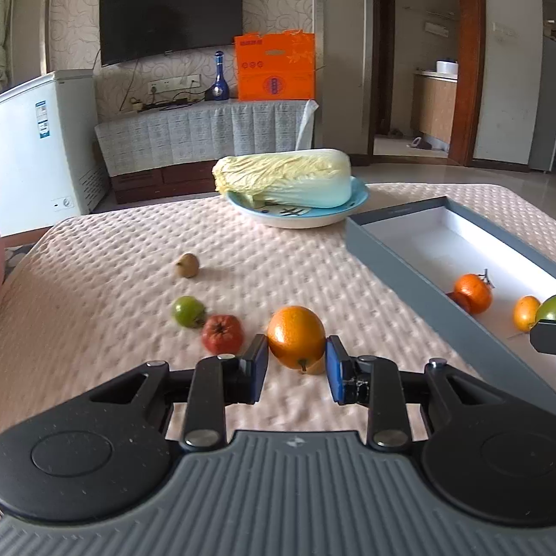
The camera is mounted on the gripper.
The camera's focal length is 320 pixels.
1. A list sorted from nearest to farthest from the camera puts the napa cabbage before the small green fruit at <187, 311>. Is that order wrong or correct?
wrong
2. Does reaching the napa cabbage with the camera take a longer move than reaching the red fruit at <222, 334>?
yes
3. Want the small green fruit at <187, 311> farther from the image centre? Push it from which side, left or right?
right
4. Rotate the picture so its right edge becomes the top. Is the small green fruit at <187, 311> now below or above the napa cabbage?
below
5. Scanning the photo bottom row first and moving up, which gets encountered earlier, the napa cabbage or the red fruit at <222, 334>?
the red fruit
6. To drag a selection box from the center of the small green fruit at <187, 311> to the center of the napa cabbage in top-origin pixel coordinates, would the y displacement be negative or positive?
negative
